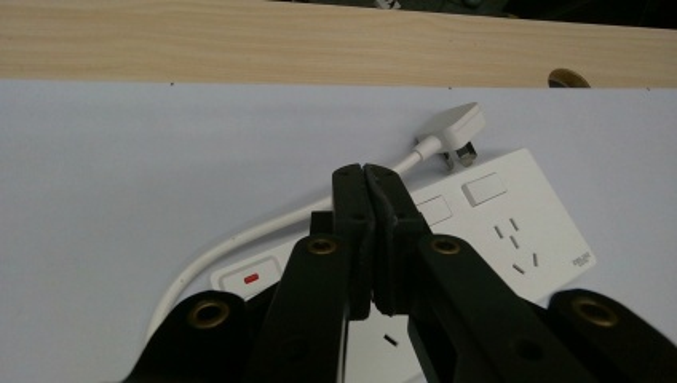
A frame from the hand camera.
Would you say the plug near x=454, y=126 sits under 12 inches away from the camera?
Yes
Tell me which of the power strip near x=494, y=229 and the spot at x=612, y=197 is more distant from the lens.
The spot at x=612, y=197
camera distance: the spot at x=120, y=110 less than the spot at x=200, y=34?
Yes
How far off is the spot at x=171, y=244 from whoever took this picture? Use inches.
Roughly 7.3 inches
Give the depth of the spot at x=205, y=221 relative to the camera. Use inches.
Roughly 7.6 inches
